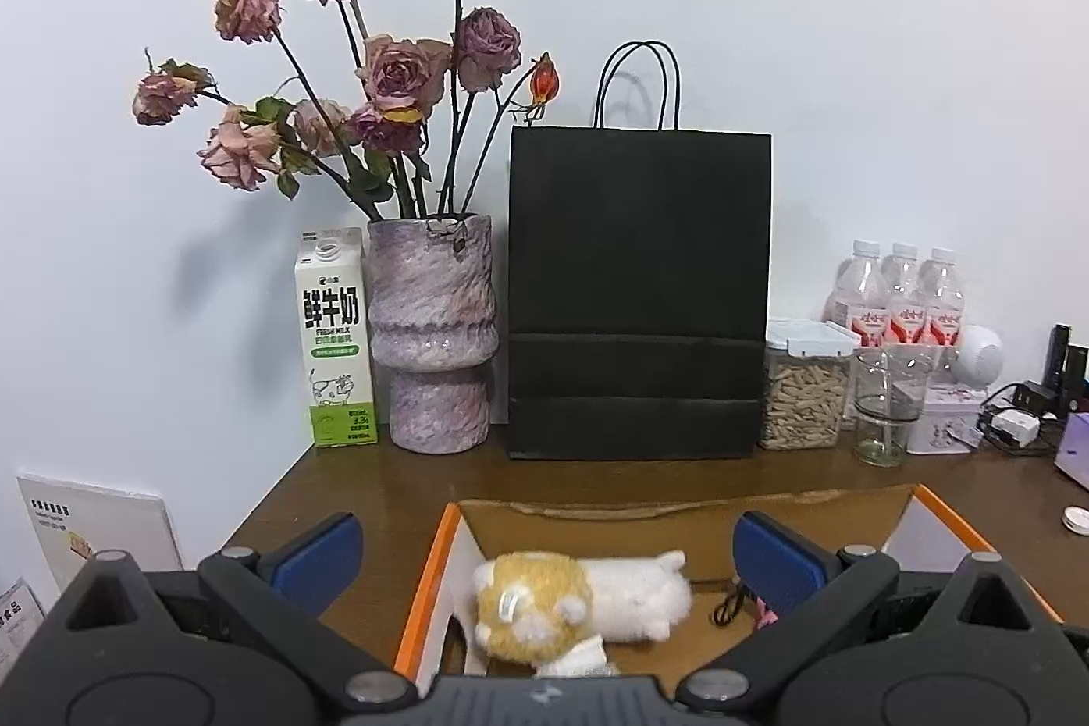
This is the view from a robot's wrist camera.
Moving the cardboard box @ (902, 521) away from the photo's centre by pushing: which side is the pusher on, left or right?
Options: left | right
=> left
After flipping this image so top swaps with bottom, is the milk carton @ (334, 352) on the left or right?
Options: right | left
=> left
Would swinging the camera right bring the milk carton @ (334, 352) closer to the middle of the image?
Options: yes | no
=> no
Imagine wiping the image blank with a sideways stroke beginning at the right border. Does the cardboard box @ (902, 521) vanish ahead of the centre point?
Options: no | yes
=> yes
